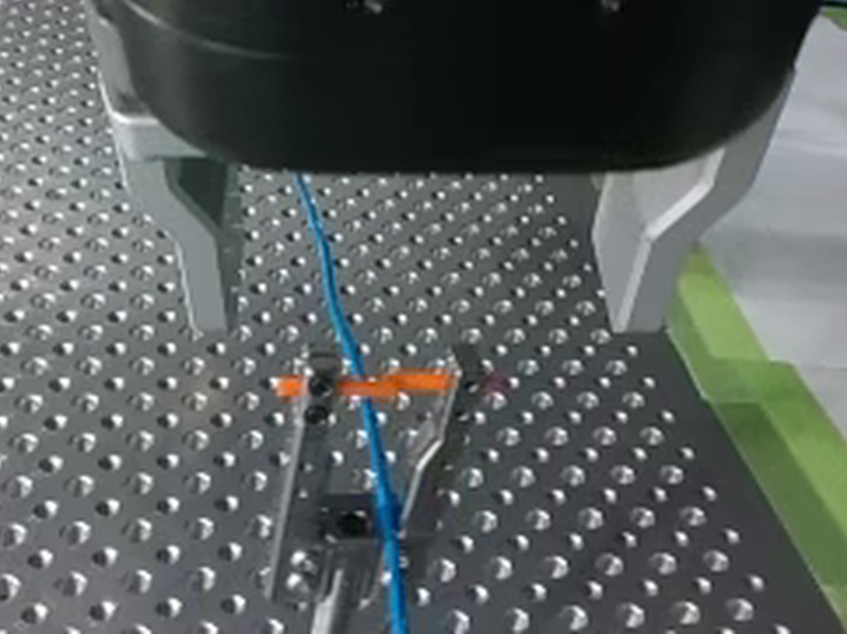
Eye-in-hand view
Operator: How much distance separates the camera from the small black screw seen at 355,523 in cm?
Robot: It's about 21.3 centimeters away.
